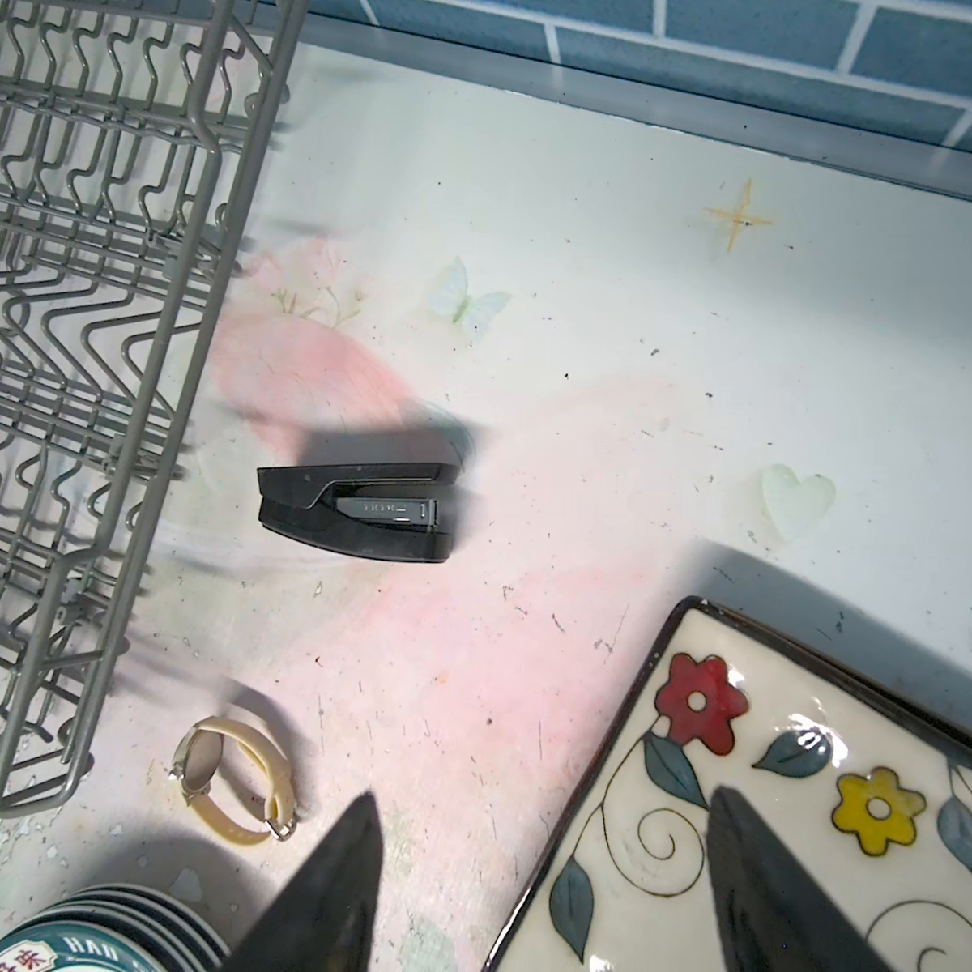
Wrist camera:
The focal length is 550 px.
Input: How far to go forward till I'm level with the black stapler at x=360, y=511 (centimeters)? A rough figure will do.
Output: It's 18 cm.
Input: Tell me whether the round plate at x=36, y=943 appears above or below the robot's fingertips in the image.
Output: The round plate at x=36, y=943 appears below the robot's fingertips in the image.
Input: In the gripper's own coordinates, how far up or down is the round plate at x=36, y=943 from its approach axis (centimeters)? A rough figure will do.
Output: You'd move 22 cm down.
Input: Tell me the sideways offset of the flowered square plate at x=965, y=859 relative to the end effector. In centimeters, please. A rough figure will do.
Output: Just about 17 cm right.
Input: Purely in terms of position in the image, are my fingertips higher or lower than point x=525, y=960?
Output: In the image, the fingertips appear higher than point x=525, y=960.
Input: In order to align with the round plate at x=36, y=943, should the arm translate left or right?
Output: Left.
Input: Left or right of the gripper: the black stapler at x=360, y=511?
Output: That's left.
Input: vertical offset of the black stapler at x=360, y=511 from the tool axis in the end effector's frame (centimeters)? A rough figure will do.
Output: Move the gripper 4 cm down.
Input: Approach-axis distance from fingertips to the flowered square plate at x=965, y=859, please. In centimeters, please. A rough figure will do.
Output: Still 8 cm.
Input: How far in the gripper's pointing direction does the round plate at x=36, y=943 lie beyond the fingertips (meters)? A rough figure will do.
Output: 0.09 m ahead.
